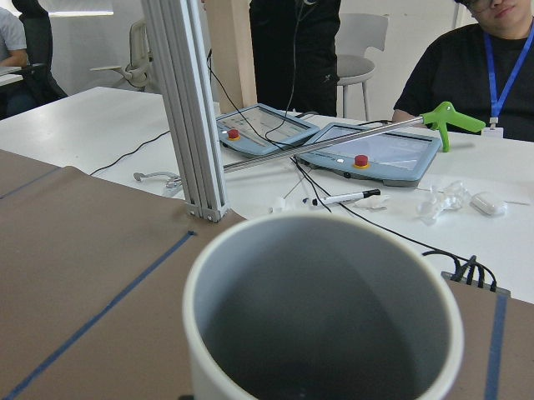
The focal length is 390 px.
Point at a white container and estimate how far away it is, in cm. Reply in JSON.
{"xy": [309, 306], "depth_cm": 16.5}
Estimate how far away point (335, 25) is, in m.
1.433
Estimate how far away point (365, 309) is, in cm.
15.3
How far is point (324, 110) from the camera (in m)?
1.545
